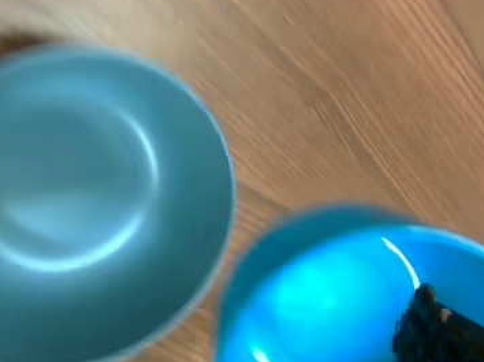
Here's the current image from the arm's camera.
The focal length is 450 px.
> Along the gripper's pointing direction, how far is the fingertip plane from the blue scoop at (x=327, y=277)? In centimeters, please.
4.0 cm
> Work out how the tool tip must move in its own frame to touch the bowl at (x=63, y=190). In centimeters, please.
8.3 cm left, 6.6 cm down, 17.0 cm forward
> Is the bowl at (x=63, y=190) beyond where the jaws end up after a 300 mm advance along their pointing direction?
no
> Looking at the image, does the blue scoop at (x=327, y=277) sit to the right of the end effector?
yes
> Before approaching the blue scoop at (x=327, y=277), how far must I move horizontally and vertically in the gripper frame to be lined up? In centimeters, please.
4.2 cm right, 2.3 cm down
